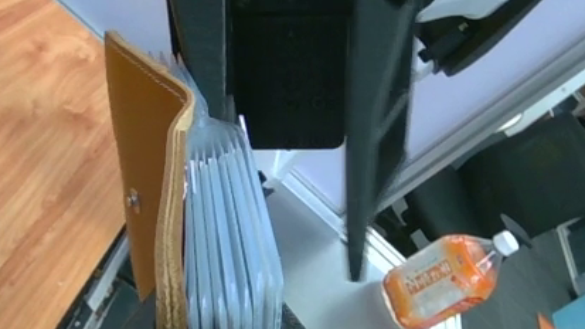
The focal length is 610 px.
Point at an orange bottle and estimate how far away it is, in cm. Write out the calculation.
Position in the image: (442, 280)
Endpoints: (389, 309), (515, 239)
Size in the image = sqrt((515 - 389)**2 + (309 - 239)**2) = 144 px
Physical size ~ 20.3 cm
Depth = focal length * physical size / size in the image = 610 * 20.3 / 144 = 86.0 cm
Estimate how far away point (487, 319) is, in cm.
327.6
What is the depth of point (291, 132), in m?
0.228
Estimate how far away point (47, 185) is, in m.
0.621
